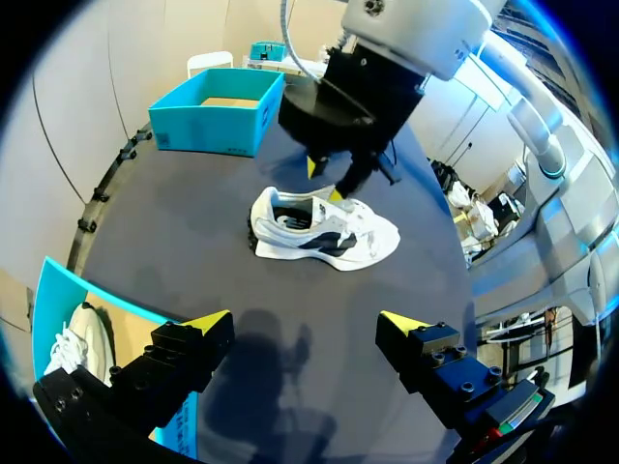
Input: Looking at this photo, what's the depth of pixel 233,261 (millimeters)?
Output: 342 millimeters
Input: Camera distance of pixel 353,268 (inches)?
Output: 14.7 inches
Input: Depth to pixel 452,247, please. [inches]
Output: 19.2 inches
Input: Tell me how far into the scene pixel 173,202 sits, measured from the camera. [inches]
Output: 14.5 inches
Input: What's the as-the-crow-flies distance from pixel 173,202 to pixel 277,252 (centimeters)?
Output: 25.7 centimeters
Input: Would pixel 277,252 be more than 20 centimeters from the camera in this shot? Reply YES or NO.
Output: YES
